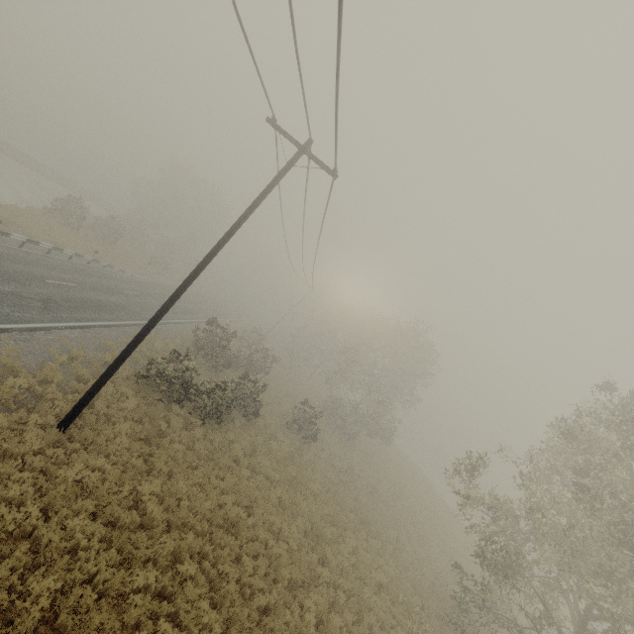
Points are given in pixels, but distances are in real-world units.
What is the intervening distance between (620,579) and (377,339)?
28.8 metres

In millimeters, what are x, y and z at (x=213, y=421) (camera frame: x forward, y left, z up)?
(16656, 5439, -5491)

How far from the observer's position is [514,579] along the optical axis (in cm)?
1184

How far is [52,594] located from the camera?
21.0ft

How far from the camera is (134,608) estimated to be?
7.46m

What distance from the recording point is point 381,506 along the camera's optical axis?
23078 millimetres

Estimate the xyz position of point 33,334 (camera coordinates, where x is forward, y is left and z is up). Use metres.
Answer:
(13.27, 11.88, -0.73)

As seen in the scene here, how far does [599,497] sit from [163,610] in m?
14.1

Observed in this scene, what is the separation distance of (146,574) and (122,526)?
1617mm

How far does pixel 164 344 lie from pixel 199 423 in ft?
29.2

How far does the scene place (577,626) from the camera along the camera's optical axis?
12.2 m

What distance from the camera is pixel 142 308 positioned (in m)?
24.8

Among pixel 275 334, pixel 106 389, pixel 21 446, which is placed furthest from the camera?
pixel 275 334

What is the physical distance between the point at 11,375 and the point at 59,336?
5335 mm

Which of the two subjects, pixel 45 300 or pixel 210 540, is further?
pixel 45 300

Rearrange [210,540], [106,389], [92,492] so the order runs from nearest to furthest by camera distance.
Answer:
[92,492], [210,540], [106,389]

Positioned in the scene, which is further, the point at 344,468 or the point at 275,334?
the point at 275,334

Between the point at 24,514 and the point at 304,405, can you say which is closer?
the point at 24,514
